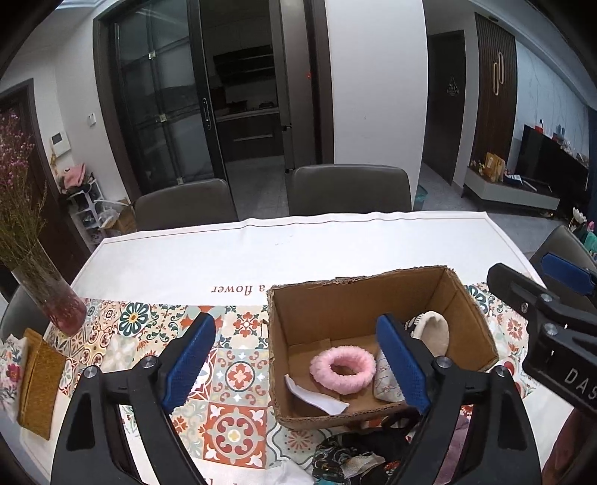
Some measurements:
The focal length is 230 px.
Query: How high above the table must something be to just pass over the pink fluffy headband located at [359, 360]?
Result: Its top is 7 cm up.
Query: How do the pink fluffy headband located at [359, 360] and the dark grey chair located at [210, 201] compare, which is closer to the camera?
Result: The pink fluffy headband is nearer the lens.
